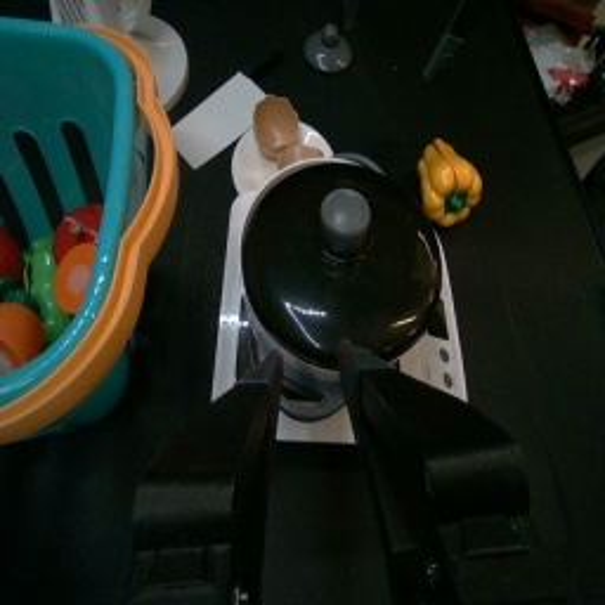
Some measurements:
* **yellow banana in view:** no
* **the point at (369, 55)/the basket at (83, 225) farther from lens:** the point at (369, 55)
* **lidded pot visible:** yes
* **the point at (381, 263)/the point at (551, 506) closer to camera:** the point at (381, 263)
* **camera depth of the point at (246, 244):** 211 millimetres
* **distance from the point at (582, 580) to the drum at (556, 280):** not in view
